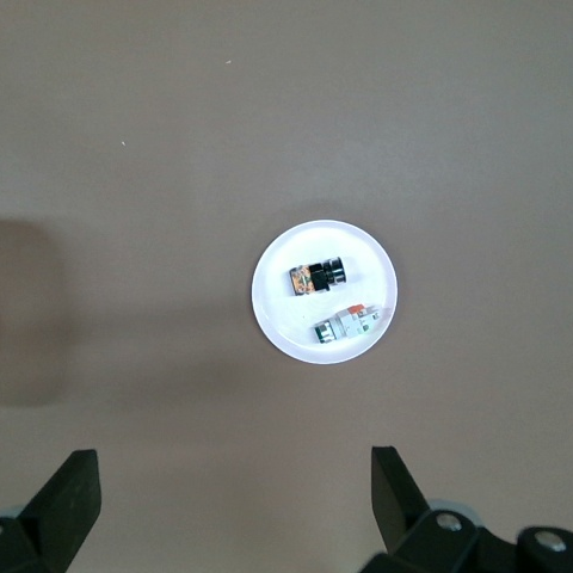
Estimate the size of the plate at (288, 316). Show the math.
True size ≈ 18.5 cm
Opposite edges: (252, 291), (396, 291)
Size in pixels = 396 - 252 = 144 px
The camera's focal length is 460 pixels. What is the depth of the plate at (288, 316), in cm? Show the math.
Depth = focal length · true size / size in pixels = 460 · 18.5 / 144 = 59.1 cm
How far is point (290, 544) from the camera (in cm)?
65.2
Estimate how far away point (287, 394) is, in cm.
62.5
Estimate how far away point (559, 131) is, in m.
0.572
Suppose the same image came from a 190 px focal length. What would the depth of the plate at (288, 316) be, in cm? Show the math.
Depth = focal length · true size / size in pixels = 190 · 18.5 / 144 = 24.4 cm
